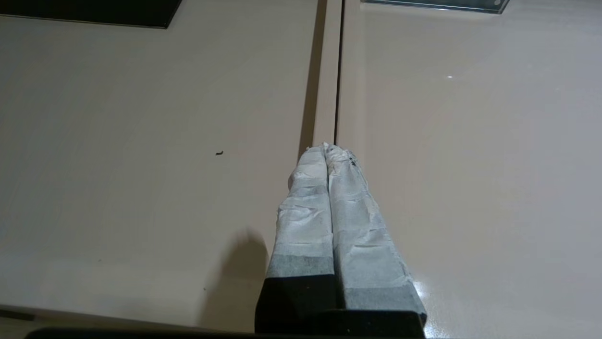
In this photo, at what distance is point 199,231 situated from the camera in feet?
0.704

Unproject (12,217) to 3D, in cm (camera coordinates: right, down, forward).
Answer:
(-20.8, 3.4, 21.9)

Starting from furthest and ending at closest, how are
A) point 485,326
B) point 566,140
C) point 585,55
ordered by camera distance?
point 585,55
point 566,140
point 485,326

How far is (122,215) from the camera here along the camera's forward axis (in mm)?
220

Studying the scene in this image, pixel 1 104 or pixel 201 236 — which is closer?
pixel 201 236

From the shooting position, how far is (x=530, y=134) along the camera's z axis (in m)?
0.256

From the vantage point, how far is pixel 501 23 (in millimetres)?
328

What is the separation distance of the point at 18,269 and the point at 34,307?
0.103 feet

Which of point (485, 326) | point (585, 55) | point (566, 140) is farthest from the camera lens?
point (585, 55)

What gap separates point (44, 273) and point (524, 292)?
31.1 centimetres

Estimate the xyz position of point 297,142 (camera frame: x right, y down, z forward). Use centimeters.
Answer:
(-0.3, -2.2, 25.1)

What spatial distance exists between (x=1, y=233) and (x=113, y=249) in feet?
0.271

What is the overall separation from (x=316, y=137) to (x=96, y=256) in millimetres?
177

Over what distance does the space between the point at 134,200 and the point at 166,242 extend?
0.044 metres

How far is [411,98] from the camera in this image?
0.276 m

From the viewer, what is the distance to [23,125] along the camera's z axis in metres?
0.260

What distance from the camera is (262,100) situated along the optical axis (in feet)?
0.898

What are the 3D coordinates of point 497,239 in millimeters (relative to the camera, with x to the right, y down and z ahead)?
(136, 48, 212)

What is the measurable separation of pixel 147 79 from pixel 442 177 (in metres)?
0.272

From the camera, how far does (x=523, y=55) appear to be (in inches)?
11.95

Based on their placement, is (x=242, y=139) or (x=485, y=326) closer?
(x=485, y=326)

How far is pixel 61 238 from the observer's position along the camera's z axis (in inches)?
8.34

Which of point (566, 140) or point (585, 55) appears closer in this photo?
point (566, 140)
